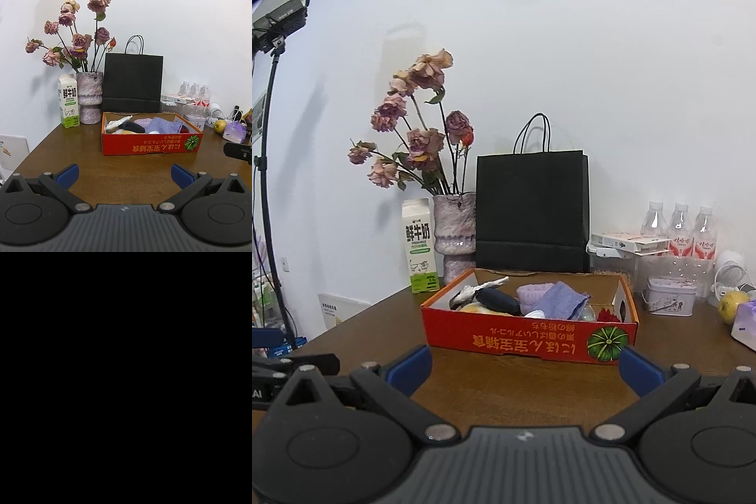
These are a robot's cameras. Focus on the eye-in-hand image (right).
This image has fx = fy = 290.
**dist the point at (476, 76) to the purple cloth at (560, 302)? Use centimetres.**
65.3 centimetres

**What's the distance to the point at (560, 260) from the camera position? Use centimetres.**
59.7 centimetres

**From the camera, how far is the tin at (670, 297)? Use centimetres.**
49.8 centimetres

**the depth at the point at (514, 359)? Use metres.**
0.399 metres

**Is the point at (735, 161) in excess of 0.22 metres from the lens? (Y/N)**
Y

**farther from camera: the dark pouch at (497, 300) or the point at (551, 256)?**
the point at (551, 256)

